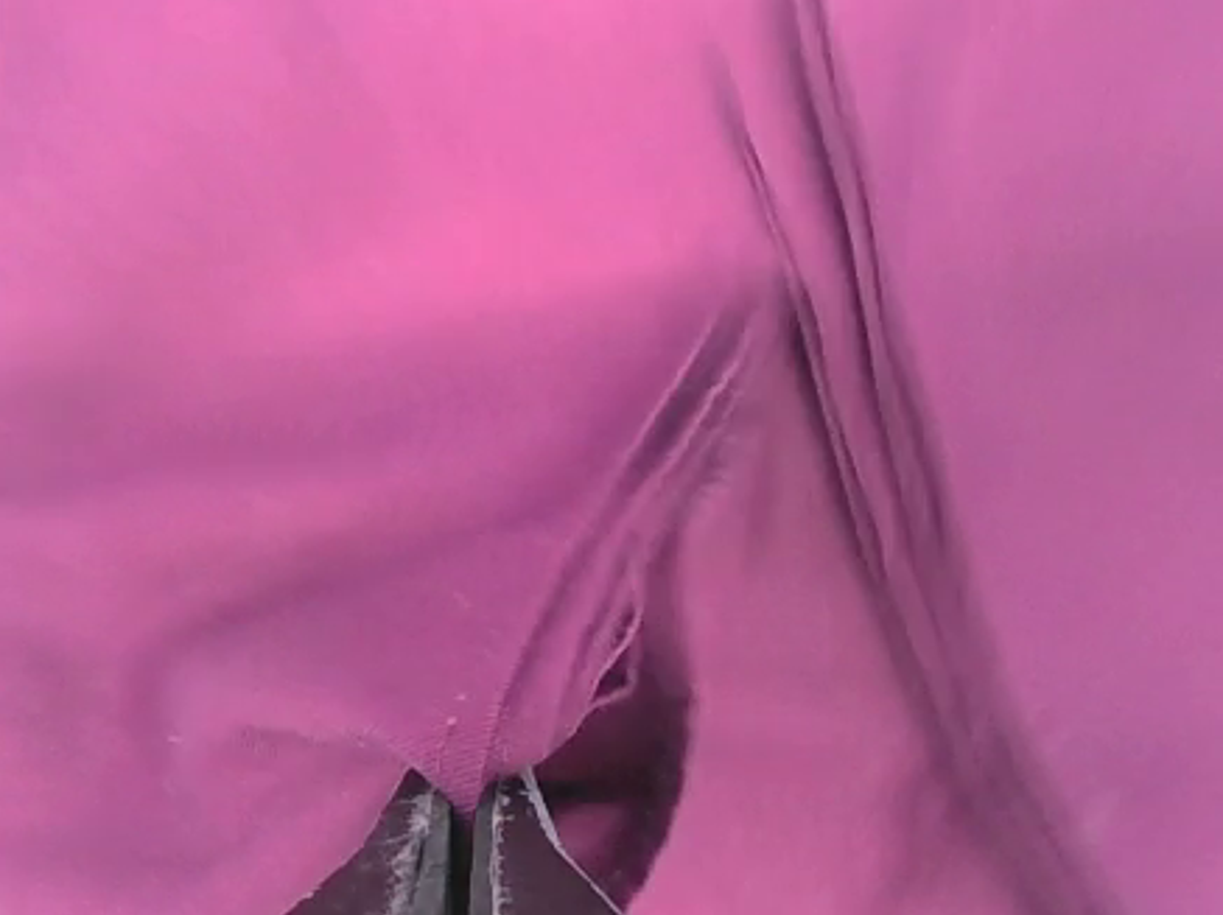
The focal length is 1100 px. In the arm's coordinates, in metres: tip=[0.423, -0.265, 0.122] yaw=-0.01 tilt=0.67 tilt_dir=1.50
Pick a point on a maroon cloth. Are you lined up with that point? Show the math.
Maroon cloth: at (723, 367)
Where the gripper would land if lowered vertically: (474, 642)
Gap right in the picture ~ 0.048 m
Gap up in the picture ~ 0.055 m
Picture right, in the arm's axes = (cos(yaw), sin(yaw)) = (cos(-0.01), sin(-0.01)) = (1.000, -0.010)
Picture up, in the arm's axes = (-sin(yaw), cos(yaw)) = (0.010, 1.000)
Move = gap right * picture right + gap up * picture up = 0.048 * (1.000, -0.010) + 0.055 * (0.010, 1.000) = (0.049, 0.055) m
Target = tip + move = (0.423, -0.265) + (0.049, 0.055) = (0.472, -0.210) m
Length of the move = sqrt(0.049**2 + 0.055**2) = 0.074 m
Lined up (within 0.02 m)? 0.074 >= 0.02, so no
